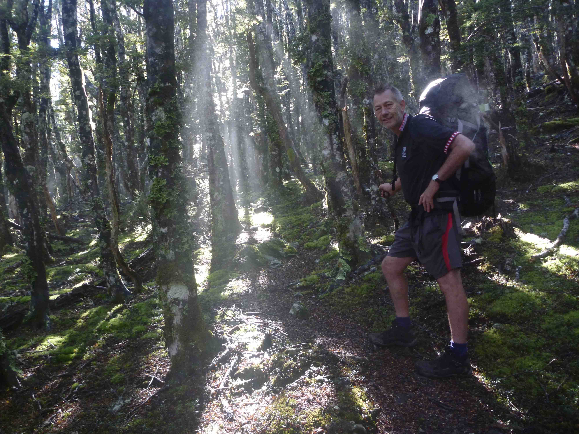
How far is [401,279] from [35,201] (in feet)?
24.8

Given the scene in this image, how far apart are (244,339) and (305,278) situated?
2.65 meters

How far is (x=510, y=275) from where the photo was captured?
4.45 meters

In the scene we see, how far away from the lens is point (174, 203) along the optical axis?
13.1 ft

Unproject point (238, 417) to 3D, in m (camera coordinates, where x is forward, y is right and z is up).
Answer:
(3.05, -0.48, -1.90)

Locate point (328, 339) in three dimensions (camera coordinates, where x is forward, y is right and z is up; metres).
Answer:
(4.12, 0.49, -1.56)

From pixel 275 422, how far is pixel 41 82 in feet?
59.7

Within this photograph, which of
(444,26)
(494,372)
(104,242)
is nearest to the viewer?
(494,372)

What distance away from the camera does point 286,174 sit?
20672 mm

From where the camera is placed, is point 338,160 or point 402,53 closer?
point 338,160

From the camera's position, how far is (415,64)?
28.6 feet

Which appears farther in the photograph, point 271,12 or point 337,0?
point 271,12

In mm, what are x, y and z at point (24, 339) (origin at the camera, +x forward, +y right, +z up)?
(6039, -4950, -2294)

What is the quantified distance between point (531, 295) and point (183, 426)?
410 centimetres

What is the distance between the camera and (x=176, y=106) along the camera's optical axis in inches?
161

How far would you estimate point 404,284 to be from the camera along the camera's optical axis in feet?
11.4

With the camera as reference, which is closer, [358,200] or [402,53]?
[358,200]

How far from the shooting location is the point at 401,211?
10.0m

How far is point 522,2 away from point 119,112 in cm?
2382

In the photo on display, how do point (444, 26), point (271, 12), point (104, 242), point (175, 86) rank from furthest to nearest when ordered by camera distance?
point (271, 12), point (444, 26), point (104, 242), point (175, 86)

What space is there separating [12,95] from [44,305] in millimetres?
4416

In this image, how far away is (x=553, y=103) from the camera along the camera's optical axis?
16594mm

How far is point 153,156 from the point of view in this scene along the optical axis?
398cm
